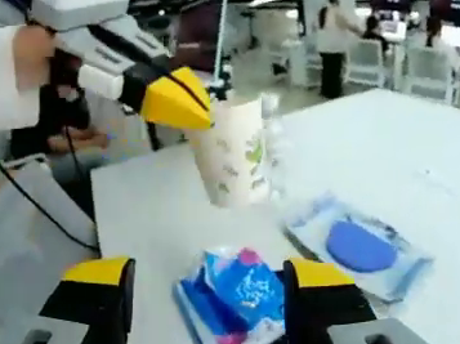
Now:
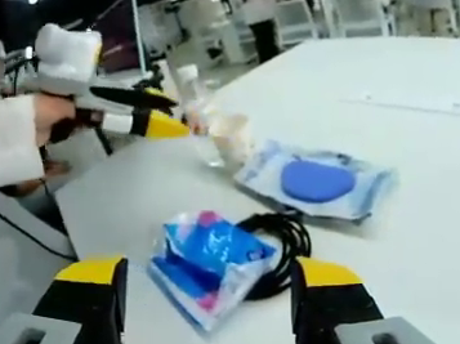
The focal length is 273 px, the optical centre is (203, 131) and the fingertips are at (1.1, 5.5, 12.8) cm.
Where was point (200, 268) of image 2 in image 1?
[230, 309]
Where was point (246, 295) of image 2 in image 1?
out of view
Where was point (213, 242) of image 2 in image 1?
[248, 285]
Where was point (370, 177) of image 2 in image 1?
[410, 260]
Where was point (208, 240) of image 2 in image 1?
[243, 280]
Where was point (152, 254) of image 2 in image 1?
[182, 275]
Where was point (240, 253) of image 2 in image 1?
[272, 303]
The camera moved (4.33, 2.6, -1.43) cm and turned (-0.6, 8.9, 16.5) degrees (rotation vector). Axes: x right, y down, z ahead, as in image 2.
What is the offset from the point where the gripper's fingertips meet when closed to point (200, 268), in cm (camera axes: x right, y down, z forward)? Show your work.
In image 1: (230, 309)
Lens distortion: too large to triangulate
Depth ~ 24.8 cm
Right of the camera ~ -0.3 cm
Down from the camera ~ 13.7 cm
From the fingertips = (right, down, depth) - fingertips = (-0.3, 13.7, 24.8) - (1.1, 5.5, 12.8) = (-1.4, 8.2, 12.0) cm
Would the fingertips close on that exact spot? no
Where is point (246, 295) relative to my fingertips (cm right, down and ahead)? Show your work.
In image 1: out of view, so can't triangulate
Depth ~ 22.9 cm
Right of the camera ~ 4.3 cm
Down from the camera ~ 16.1 cm
From the fingertips = (right, down, depth) - fingertips = (4.3, 16.1, 22.9) - (1.1, 5.5, 12.8) = (3.2, 10.6, 10.1) cm
Would the fingertips close on that exact spot? no
